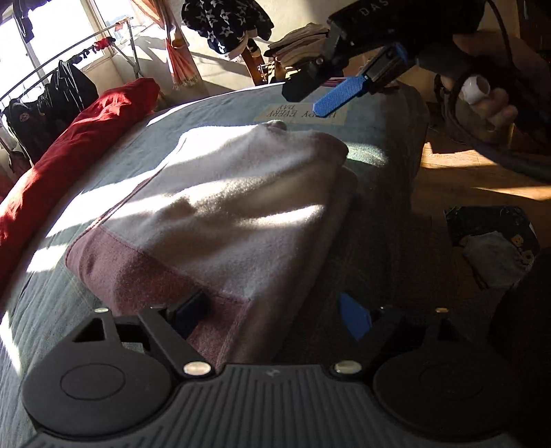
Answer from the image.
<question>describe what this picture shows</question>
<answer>A wrist or gripper camera looks over a grey and maroon garment lying folded on a blue-grey padded surface, with a black gripper in the foreground, another at upper right, and clothes hanging on a rack behind.</answer>
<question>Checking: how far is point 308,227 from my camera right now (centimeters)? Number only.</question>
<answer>19.0</answer>
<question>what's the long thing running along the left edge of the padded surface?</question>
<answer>It's a red, fabric-covered roll or cushion.</answer>
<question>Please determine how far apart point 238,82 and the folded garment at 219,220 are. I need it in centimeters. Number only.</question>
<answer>176.2</answer>
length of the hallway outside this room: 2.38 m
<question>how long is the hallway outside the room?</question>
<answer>2.38 m</answer>
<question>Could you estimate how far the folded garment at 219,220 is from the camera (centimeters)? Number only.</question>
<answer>19.8</answer>
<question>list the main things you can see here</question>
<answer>A grey and maroon garment, a blue-grey padded surface, black grippers, a long red cushion or roll, a drying rack and hanging clothes.</answer>
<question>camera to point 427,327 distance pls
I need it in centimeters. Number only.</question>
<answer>7.6</answer>
